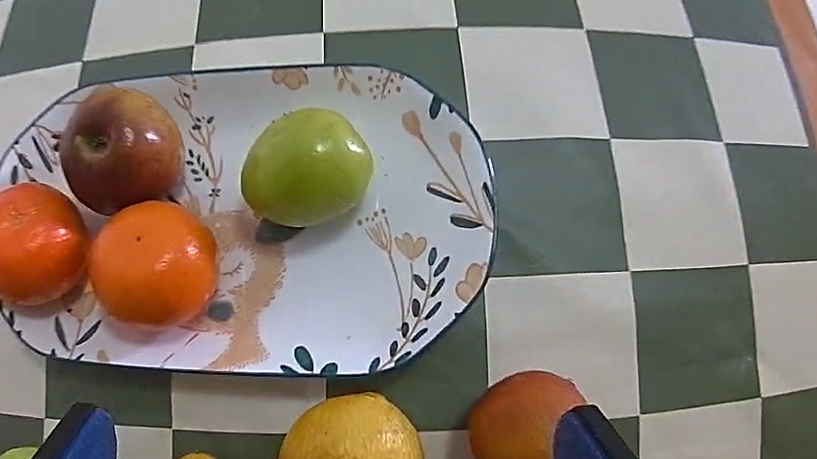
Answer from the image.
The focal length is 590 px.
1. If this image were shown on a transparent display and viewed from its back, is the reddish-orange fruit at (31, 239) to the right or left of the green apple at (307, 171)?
right
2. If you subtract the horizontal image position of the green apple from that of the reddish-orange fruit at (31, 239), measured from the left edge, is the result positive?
no
